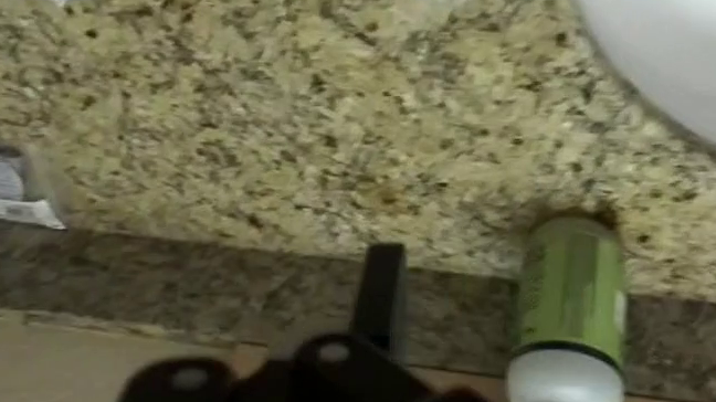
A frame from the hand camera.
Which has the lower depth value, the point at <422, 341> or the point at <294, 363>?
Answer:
point at <294, 363>
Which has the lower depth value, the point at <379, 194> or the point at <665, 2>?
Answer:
point at <665, 2>
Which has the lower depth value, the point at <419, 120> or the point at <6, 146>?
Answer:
point at <419, 120>
